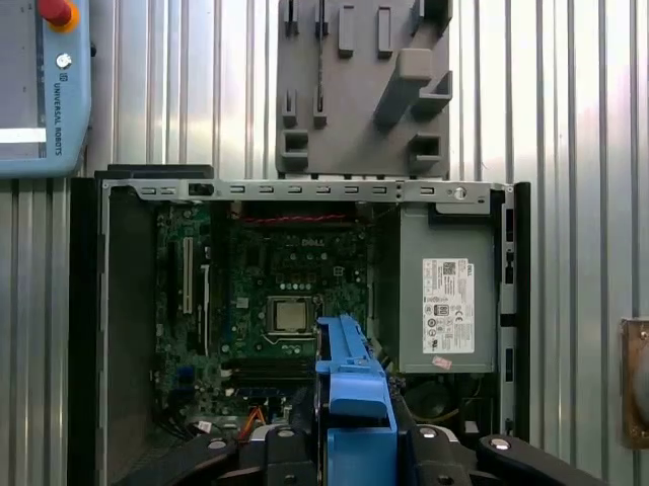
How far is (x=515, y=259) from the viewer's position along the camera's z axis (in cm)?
31.9

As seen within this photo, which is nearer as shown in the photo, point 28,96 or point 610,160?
point 28,96

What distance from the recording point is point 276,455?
0.098m

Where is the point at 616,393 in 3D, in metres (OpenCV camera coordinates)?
(0.359, 0.180, 0.489)

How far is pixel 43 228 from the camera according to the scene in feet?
1.552

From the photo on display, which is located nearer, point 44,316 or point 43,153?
point 43,153

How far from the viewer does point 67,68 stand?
435 mm

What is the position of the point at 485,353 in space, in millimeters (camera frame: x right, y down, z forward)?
(131, 87, 326)

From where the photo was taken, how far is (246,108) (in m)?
0.482

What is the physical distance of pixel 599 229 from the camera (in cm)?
49.1

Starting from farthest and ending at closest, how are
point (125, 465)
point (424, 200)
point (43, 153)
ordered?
1. point (43, 153)
2. point (125, 465)
3. point (424, 200)

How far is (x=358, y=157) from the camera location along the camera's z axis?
1.567ft

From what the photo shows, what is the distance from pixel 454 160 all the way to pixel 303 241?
20.9 cm

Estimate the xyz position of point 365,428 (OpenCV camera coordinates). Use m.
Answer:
(0.012, 0.055, 0.121)

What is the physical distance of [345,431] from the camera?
0.119 metres

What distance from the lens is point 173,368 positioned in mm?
457

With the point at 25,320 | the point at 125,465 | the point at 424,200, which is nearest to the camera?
the point at 424,200

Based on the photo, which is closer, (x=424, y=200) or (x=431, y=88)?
(x=424, y=200)

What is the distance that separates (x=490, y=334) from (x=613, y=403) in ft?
0.982

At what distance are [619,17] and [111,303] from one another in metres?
0.656

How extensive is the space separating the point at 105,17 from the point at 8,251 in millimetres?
304

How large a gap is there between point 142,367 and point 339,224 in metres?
0.267

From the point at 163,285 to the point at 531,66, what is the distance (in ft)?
1.700
